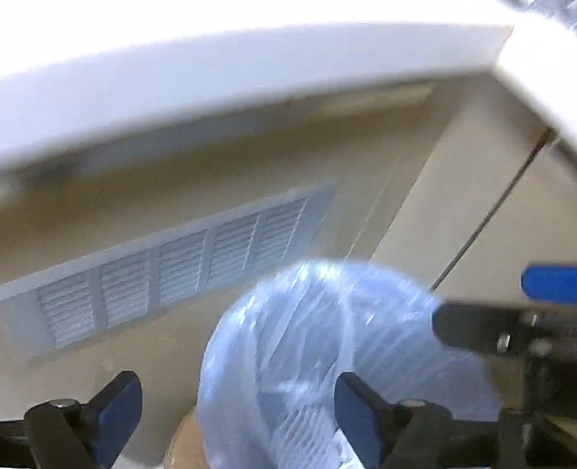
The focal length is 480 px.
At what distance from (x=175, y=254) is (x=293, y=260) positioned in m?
0.13

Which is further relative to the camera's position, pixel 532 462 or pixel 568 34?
pixel 568 34

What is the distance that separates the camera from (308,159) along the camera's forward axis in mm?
276

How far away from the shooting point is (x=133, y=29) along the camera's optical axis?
13.8 cm

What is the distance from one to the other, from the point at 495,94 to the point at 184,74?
23.7 cm

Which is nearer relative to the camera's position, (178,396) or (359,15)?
(359,15)

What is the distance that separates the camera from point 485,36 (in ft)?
0.79

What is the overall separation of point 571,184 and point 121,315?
0.989 ft

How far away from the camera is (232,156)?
0.772ft

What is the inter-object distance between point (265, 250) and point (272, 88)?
163mm

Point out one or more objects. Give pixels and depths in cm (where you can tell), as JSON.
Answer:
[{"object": "L-shaped white countertop", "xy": [124, 70], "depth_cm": 13.8}, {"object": "white vent grille", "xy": [175, 268], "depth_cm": 28.3}, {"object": "pale blue plastic bag", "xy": [318, 333]}]

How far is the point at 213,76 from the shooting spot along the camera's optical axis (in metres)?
0.16

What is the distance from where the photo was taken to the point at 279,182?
0.908 feet

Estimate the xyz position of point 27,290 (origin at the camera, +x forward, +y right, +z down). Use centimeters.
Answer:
(21.5, -13.1, 2.7)

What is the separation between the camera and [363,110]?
0.887 feet

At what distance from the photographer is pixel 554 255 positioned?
0.30m

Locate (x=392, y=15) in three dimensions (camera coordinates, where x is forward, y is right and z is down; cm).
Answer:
(19.8, 4.9, -9.9)

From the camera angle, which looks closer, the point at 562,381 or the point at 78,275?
the point at 562,381
